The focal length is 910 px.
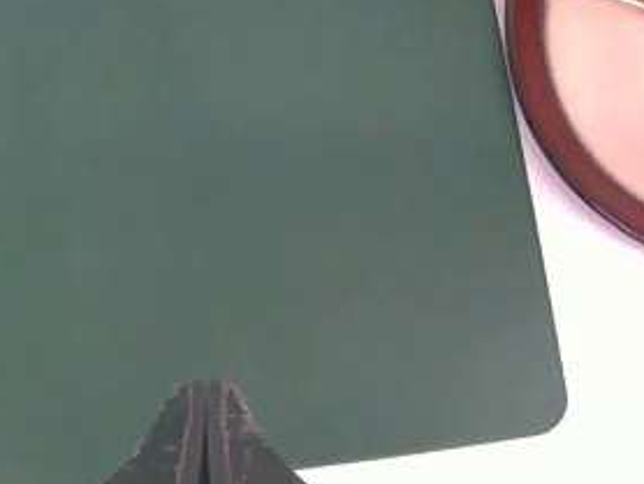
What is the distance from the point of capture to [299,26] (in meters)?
0.393

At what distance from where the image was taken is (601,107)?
37.3 centimetres

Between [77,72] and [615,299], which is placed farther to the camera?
[77,72]

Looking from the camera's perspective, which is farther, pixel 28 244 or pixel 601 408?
pixel 28 244

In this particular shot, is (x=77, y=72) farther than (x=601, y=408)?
Yes

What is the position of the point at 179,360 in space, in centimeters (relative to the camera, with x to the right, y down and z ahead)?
(-6.2, 5.2, 38.9)

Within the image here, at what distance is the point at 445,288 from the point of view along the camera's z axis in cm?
37.7

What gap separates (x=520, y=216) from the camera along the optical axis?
1.234 feet

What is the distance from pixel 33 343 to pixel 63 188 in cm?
7.2

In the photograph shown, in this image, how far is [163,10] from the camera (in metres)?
0.402

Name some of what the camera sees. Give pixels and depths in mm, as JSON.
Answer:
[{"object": "round plate", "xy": [640, 158], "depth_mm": 370}]

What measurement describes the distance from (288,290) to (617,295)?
5.15 inches

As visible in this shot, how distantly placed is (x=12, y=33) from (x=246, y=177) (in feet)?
0.433

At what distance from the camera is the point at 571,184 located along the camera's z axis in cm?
36.1

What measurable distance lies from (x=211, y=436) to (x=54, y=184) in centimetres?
31.0

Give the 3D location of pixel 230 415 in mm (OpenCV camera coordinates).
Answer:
(-13, 25, 127)

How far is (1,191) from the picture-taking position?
0.406 m

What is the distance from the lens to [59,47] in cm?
40.8
